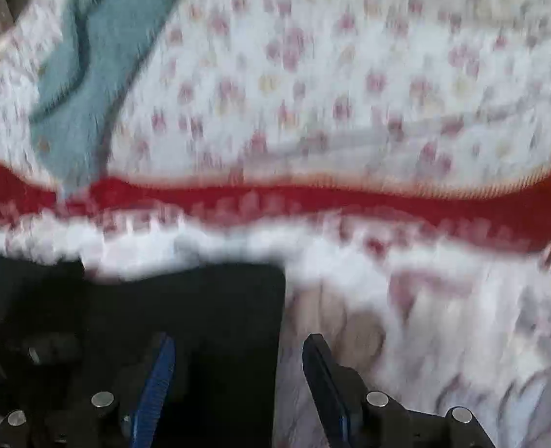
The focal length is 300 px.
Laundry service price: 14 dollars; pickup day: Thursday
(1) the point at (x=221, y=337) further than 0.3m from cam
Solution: no
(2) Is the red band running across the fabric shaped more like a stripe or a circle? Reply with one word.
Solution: Stripe
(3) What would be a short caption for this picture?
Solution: Dark cloth on floral bedding
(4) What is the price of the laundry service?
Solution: 14 dollars
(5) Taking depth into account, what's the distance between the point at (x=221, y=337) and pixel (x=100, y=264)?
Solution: 0.166m
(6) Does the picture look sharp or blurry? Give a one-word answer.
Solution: Blurry
